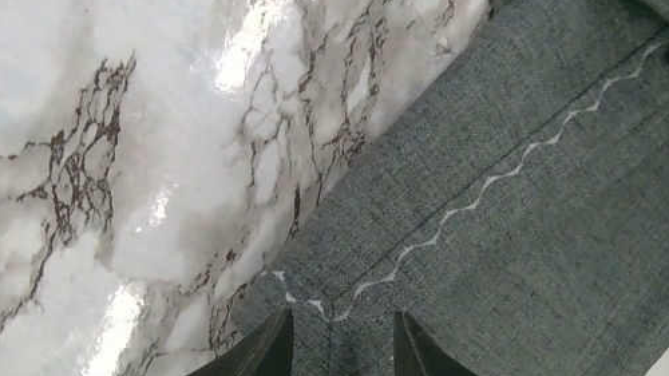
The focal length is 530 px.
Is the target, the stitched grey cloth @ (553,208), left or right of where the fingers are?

Right.

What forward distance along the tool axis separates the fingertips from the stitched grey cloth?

7.7 cm.

